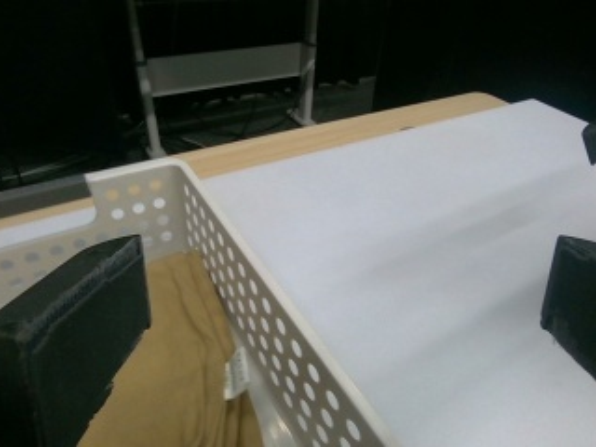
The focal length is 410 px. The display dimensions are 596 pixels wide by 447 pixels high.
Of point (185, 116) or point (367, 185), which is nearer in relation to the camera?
point (367, 185)

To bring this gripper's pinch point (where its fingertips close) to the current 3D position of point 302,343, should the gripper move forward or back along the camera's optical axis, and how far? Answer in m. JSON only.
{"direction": "forward", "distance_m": 0.074}

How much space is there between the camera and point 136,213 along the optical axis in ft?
0.99

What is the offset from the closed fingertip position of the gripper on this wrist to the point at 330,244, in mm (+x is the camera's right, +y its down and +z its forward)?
(17, 12, 248)

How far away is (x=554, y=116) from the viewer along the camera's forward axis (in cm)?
60.9

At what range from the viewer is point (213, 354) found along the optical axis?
0.789 feet

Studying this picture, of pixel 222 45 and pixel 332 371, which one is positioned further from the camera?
pixel 222 45

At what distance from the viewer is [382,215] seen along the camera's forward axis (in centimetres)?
39.9

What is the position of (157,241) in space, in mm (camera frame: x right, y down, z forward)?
(-110, 14, 321)

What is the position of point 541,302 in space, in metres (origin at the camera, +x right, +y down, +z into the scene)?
(0.198, 0.065, 0.322)

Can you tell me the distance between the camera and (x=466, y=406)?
9.84 inches

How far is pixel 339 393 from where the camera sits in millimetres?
168

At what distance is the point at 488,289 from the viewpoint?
32.8 centimetres

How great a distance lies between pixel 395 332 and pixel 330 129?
14.20 inches

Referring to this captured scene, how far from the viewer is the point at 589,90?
3.305ft

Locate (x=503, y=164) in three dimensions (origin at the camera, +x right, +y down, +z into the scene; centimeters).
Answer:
(25.3, -7.2, 48.8)

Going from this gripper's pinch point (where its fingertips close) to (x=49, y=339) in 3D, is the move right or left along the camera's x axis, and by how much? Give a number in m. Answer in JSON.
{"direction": "left", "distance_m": 0.048}

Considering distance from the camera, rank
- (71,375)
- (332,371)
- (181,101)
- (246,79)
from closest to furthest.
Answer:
(71,375)
(332,371)
(246,79)
(181,101)

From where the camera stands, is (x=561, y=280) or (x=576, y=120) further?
(x=576, y=120)

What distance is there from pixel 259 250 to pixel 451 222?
0.626 ft

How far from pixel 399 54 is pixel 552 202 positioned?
133.5 centimetres

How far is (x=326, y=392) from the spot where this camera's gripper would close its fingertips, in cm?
9.3

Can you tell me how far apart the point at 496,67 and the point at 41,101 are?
1.49 m

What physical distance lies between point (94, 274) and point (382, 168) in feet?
1.39

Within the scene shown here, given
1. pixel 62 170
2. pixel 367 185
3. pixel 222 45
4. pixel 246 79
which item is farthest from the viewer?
pixel 222 45

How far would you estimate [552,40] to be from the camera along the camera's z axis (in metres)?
1.09

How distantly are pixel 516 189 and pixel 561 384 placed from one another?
0.24 metres
